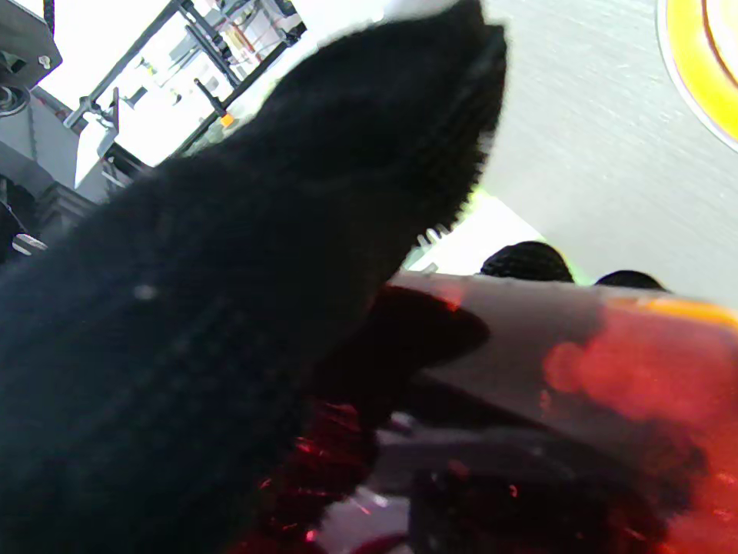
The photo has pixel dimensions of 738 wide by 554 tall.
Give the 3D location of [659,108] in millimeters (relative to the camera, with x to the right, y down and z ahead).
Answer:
(158, -92, 256)

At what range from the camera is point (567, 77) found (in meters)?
0.302

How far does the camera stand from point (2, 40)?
0.121 meters

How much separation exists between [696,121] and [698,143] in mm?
14

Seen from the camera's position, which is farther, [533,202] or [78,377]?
[533,202]

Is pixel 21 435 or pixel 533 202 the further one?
pixel 533 202

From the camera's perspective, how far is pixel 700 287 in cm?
33.9

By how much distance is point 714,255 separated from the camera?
30.0cm

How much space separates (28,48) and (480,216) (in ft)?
1.759

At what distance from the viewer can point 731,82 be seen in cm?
20.1

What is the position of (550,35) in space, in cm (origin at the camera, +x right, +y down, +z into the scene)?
(11.3, -15.3, 28.9)

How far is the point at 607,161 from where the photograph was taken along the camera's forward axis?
32.9 cm

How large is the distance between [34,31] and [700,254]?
0.385m

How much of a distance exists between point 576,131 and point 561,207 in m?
0.123

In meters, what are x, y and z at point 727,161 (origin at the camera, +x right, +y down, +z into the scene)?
(0.182, -0.059, 0.241)

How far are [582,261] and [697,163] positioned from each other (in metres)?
0.244

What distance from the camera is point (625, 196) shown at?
0.339 metres

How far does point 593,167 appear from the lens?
34.9cm

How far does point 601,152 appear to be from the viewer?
1.079 feet

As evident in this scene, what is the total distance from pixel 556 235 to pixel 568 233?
3.0 cm
